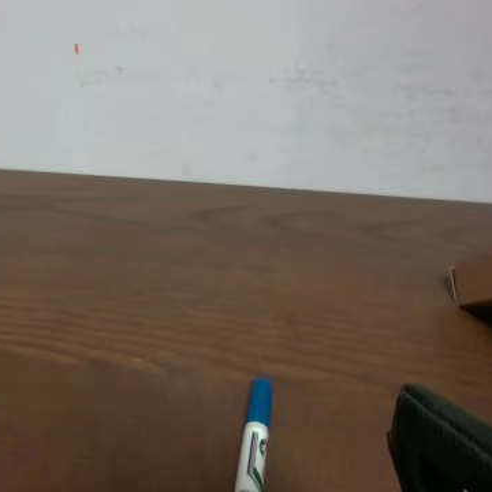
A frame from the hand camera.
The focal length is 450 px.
The blue cap and the blue marker, which one is more close to the robot fingers?
blue marker
